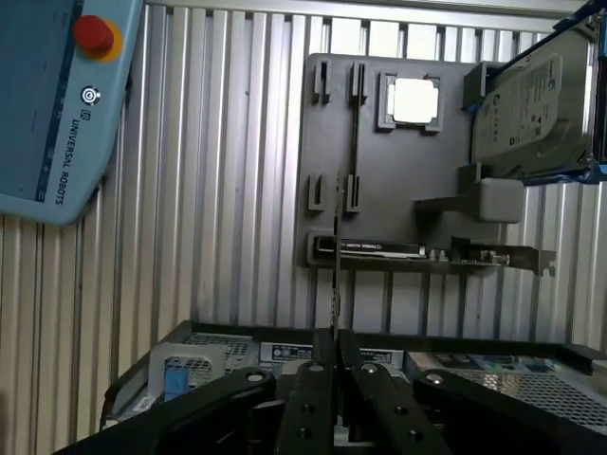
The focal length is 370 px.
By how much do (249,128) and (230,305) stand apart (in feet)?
0.600

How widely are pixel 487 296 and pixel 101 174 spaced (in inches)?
15.96

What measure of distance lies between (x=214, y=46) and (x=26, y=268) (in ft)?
0.972

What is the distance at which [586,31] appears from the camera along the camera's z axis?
240 millimetres

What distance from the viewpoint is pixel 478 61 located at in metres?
0.387

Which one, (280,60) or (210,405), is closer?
(210,405)

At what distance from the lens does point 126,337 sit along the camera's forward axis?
1.243 feet

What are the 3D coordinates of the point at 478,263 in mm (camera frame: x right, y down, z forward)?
(144, 25, 304)

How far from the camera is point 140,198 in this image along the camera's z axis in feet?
1.245

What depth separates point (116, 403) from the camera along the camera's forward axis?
0.219 meters

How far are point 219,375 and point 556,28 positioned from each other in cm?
34.0

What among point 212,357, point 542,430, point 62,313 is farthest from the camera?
point 62,313

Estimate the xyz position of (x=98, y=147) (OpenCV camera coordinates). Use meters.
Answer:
(-0.186, -0.077, 0.336)

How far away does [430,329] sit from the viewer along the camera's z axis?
39.3cm

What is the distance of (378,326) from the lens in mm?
390

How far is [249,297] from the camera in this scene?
1.261ft

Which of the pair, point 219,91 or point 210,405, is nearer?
point 210,405

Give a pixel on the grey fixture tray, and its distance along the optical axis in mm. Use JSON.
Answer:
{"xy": [398, 166], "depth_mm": 378}

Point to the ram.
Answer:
[336, 252]
